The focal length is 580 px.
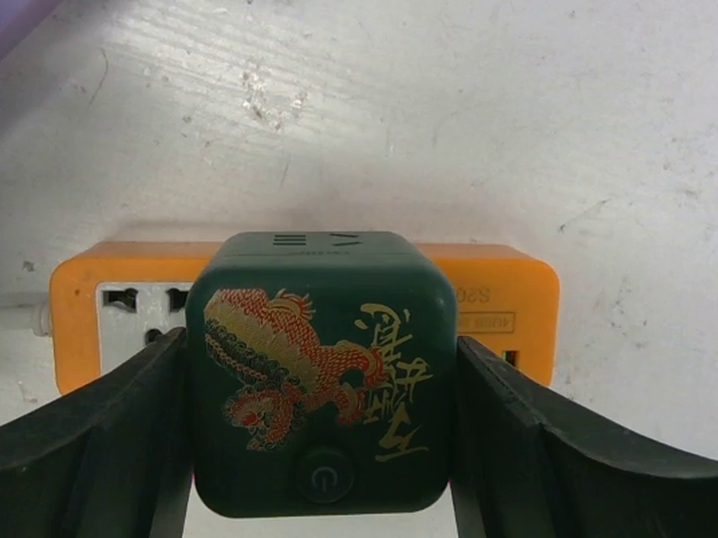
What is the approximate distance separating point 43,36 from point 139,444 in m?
0.15

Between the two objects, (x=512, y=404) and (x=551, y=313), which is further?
(x=551, y=313)

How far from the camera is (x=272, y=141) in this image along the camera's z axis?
0.20 meters

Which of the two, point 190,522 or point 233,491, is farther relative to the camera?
point 190,522

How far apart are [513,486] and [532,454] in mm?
11

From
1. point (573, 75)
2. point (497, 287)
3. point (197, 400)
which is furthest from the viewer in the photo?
point (573, 75)

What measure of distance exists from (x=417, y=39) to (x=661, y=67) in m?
0.09

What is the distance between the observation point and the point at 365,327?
11.4 centimetres

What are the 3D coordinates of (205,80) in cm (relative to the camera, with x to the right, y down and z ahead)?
(-5.2, -6.3, 19.2)

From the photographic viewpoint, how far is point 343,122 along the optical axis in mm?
200

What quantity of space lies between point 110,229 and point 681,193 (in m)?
0.21

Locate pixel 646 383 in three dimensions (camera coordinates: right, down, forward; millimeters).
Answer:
(113, 45, 232)

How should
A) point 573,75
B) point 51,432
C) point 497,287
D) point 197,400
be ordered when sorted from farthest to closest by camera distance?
1. point 573,75
2. point 497,287
3. point 197,400
4. point 51,432

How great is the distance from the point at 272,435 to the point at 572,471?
6.4 centimetres

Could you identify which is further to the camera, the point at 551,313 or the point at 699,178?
the point at 699,178

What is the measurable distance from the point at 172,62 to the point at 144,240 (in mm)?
61

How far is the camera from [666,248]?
0.22 m

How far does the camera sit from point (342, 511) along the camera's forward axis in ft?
0.40

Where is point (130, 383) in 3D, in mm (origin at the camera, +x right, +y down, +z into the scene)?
(-40, 20, 99)

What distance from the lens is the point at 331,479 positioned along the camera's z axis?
0.12m

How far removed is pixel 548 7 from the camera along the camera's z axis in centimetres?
20.0

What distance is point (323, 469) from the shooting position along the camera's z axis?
0.12 meters

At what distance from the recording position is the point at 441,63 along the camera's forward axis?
0.20 meters
